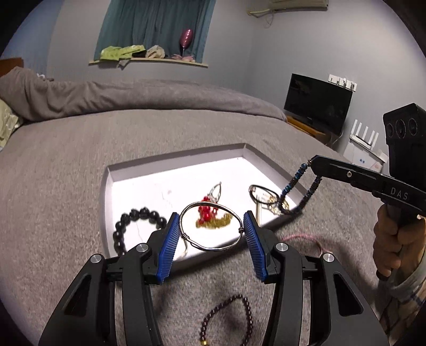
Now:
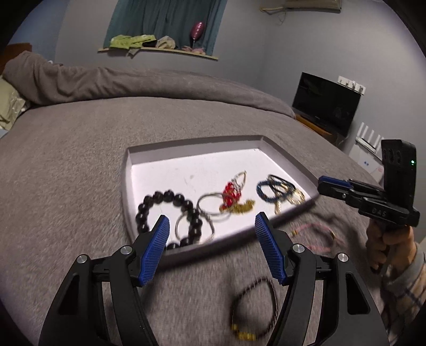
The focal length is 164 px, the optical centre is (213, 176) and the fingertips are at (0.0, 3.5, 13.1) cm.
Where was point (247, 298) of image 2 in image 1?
[219, 315]
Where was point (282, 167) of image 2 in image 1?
[266, 174]
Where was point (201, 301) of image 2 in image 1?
[171, 317]
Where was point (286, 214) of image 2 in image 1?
[268, 226]
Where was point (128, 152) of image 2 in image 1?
[108, 170]
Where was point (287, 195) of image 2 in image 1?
[270, 206]
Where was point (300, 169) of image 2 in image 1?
[285, 176]
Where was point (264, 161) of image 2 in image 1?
[248, 169]
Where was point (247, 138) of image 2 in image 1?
[229, 148]
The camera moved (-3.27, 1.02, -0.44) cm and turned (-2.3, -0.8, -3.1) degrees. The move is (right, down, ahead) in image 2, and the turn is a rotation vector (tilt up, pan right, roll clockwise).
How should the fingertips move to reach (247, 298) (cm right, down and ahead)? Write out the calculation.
Same point in image 1: (219, 315)
Lens distortion: too large to triangulate
Depth ≈ 12.6 cm
Right of the camera ≈ 3.4 cm
Down from the camera ≈ 12.1 cm
From the fingertips = (right, down, depth) − fingertips = (3.4, 12.1, 12.6) − (0.0, 3.5, 13.1) = (3.4, 8.6, -0.5) cm
If I closed now, would that point be between the fingertips? no
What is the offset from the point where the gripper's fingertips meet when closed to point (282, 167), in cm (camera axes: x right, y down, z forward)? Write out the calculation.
Same point in image 1: (266, 174)
Lens distortion: too large to triangulate
Depth ≈ 32.4 cm
Right of the camera ≈ 14.6 cm
Down from the camera ≈ -1.9 cm
From the fingertips = (right, down, depth) − fingertips = (14.6, -1.9, 32.4) − (0.0, 3.5, 13.1) = (14.6, -5.4, 19.3) cm
If I closed now, would that point be between the fingertips? no
